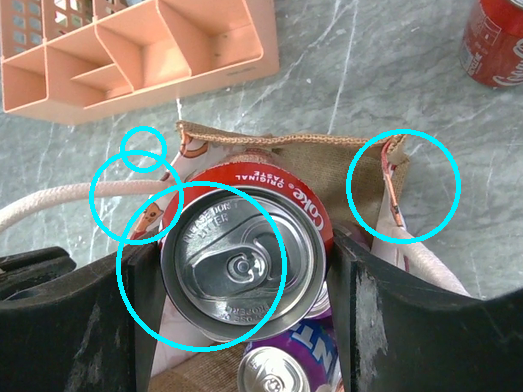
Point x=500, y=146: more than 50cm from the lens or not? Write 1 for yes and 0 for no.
0
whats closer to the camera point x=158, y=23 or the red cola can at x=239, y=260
the red cola can at x=239, y=260
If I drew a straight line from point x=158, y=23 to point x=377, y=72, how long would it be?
about 22.7cm
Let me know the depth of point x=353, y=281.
about 10.1cm
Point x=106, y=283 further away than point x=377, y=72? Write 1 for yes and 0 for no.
0
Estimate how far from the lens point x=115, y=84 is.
about 42.2cm
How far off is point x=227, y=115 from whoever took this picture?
about 37.6cm
